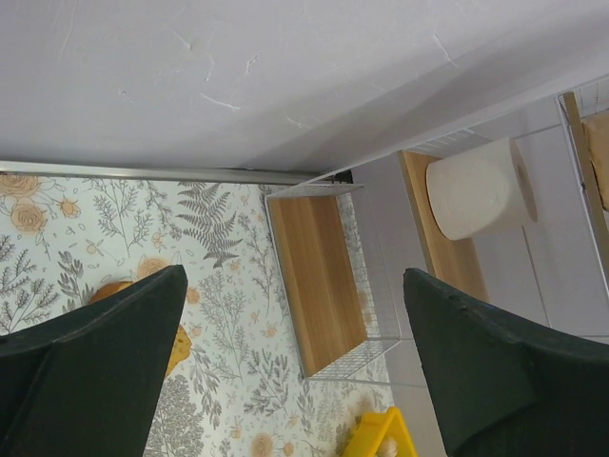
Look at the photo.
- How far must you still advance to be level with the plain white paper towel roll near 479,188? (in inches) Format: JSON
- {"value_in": 9.3}
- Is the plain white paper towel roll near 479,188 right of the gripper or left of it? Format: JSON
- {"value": "right"}
